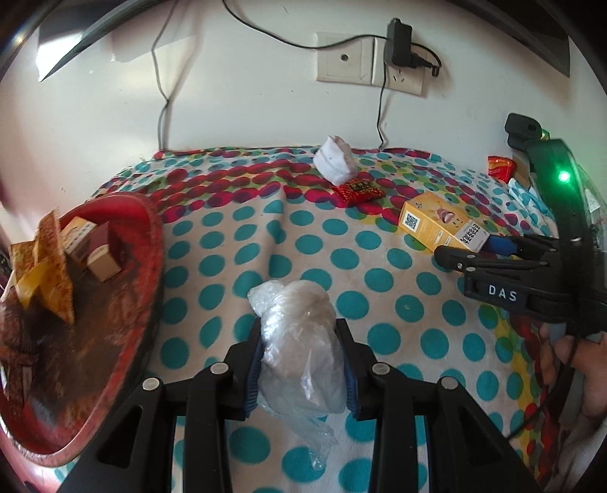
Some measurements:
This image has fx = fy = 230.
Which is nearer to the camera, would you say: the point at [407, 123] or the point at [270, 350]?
point at [270, 350]
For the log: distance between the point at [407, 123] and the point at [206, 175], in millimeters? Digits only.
332
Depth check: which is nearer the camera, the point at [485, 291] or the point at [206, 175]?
point at [485, 291]
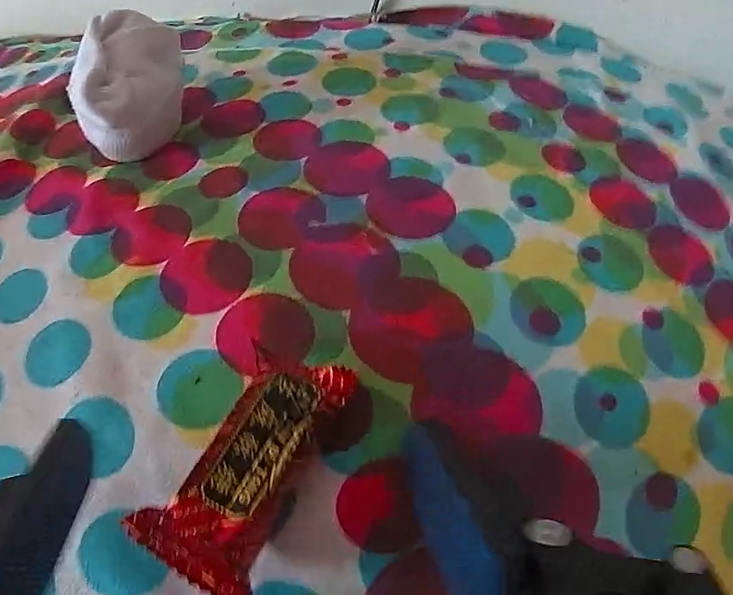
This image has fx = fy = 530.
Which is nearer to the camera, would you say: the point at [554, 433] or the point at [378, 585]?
point at [378, 585]
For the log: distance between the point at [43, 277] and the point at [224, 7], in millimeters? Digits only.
203
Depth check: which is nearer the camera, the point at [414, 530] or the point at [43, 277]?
point at [414, 530]
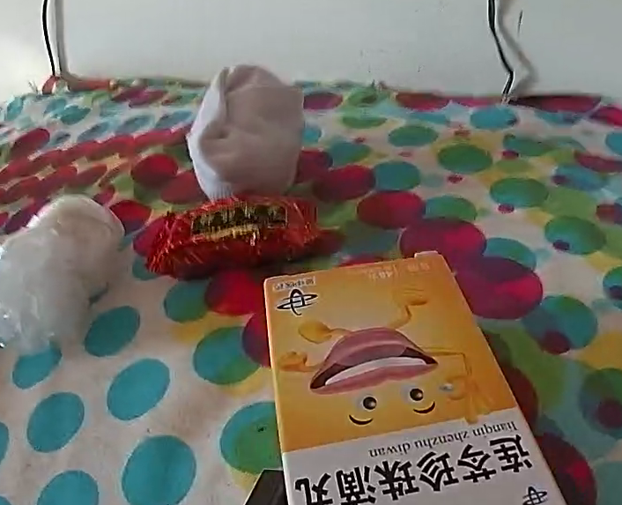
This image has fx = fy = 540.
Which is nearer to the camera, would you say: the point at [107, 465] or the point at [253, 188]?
point at [107, 465]
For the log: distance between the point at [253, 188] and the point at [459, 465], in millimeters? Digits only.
148
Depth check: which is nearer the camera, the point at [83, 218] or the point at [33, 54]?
point at [83, 218]
